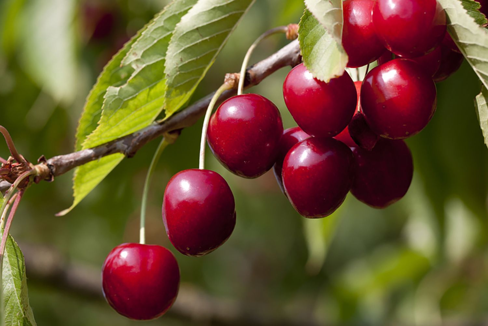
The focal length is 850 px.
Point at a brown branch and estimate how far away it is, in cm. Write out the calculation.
Position in the image: (175, 120)
Edge pixels: (44, 177), (298, 55)
Span in the image = sqrt((298 - 44)^2 + (177 - 55)^2) = 282 px
True span ≈ 8.2 cm
Depth = focal length * true span / span in the image = 850 * 8.2 / 282 = 24.7 cm
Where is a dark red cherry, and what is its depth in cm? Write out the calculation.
Position in the image: (197, 211)
Edge pixels: (196, 169), (198, 255)
Span in the image = sqrt((198 - 196)^2 + (255 - 169)^2) = 86 px
True span ≈ 2.2 cm
Depth = focal length * true span / span in the image = 850 * 2.2 / 86 = 21.7 cm
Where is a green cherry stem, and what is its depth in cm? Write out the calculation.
Position in the image: (147, 187)
Edge pixels: (139, 242), (163, 137)
Span in the image = sqrt((163 - 139)^2 + (242 - 137)^2) = 108 px
True span ≈ 3.3 cm
Depth = focal length * true span / span in the image = 850 * 3.3 / 108 = 26.0 cm
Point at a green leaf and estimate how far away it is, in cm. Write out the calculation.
Position in the image: (99, 92)
Edge pixels: (75, 147), (137, 34)
Span in the image = sqrt((137 - 75)^2 + (147 - 34)^2) = 129 px
True span ≈ 3.9 cm
Depth = focal length * true span / span in the image = 850 * 3.9 / 129 = 25.7 cm
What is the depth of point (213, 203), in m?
0.22
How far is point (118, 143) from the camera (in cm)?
24.8
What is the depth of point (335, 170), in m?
0.21
